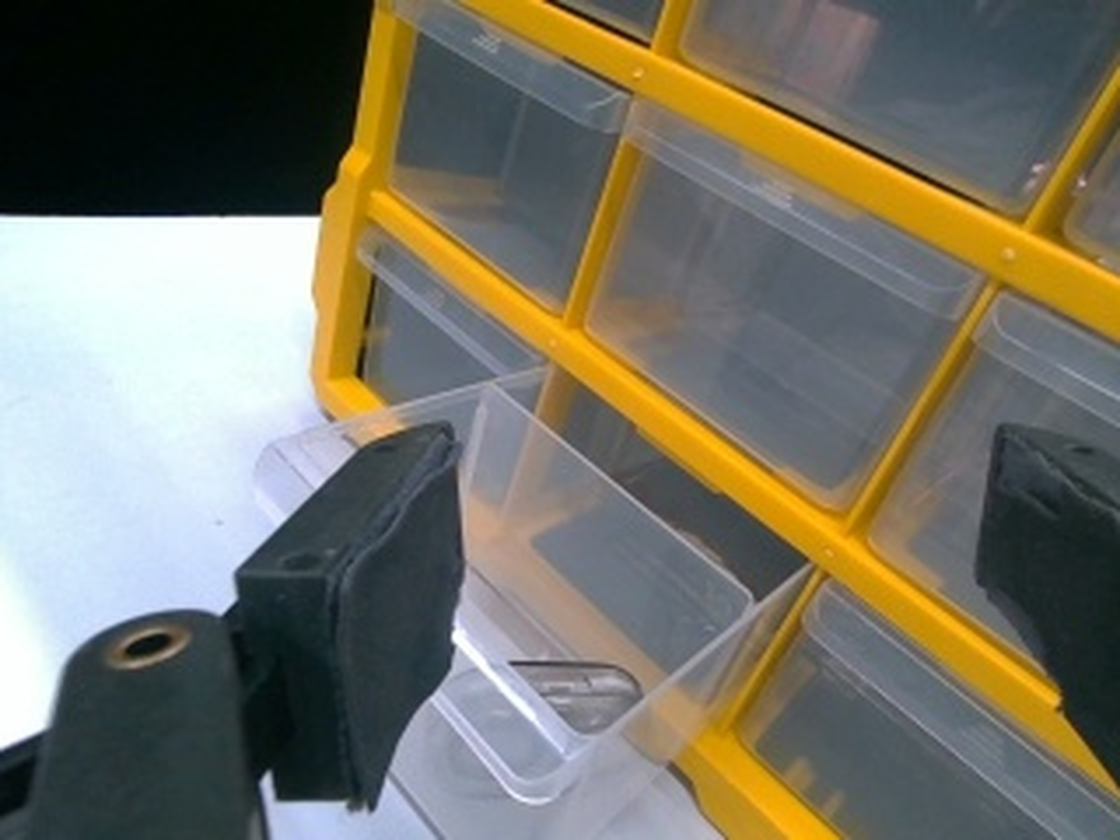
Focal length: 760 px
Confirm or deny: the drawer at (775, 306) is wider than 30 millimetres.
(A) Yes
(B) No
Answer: A
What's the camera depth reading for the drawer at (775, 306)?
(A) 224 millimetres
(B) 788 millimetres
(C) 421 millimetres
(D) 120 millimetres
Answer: A
